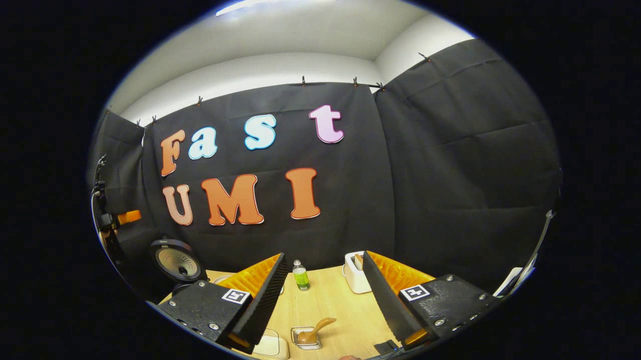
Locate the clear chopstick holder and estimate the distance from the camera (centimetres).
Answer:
There isn't a clear chopstick holder in this view.
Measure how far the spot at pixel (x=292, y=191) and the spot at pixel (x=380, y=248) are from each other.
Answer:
68.0 centimetres
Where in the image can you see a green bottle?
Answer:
(x=301, y=276)
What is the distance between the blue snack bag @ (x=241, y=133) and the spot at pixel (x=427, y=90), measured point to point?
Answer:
No blue snack bag in view, so I can't say.
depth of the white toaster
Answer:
51.9 centimetres
